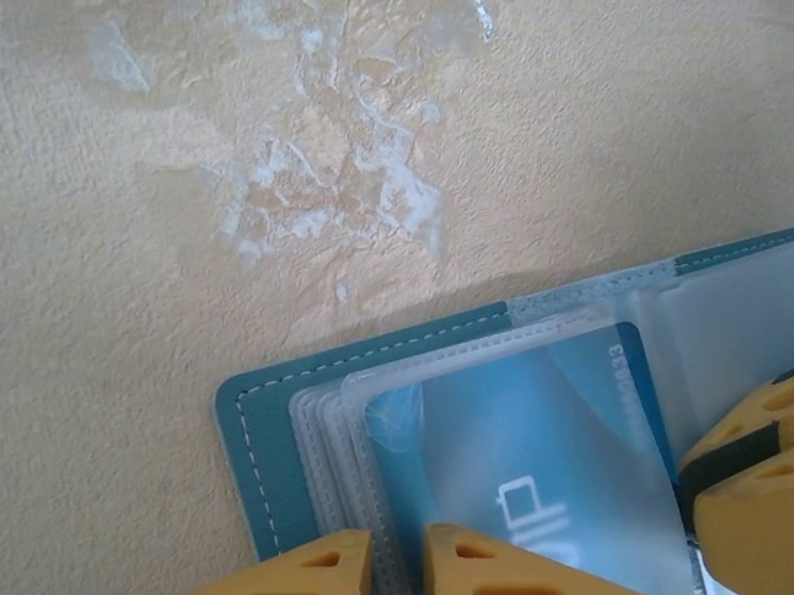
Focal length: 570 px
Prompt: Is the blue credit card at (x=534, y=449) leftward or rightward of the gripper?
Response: In the photo, the blue credit card at (x=534, y=449) is found to the right of the gripper.

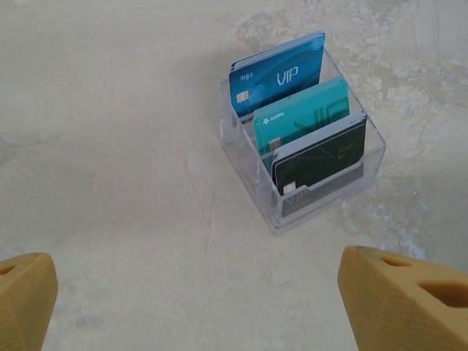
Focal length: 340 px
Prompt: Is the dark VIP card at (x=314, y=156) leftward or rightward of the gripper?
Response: In the photo, the dark VIP card at (x=314, y=156) is found to the right of the gripper.

